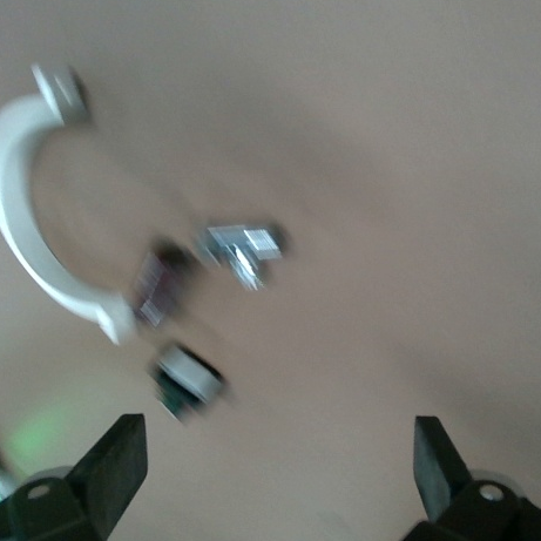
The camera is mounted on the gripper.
Query: Can you tell me the distance from the gripper's fingers to the white curved clip? I need it in centimeters. Roughly is fine.
Result: Roughly 31 centimetres.
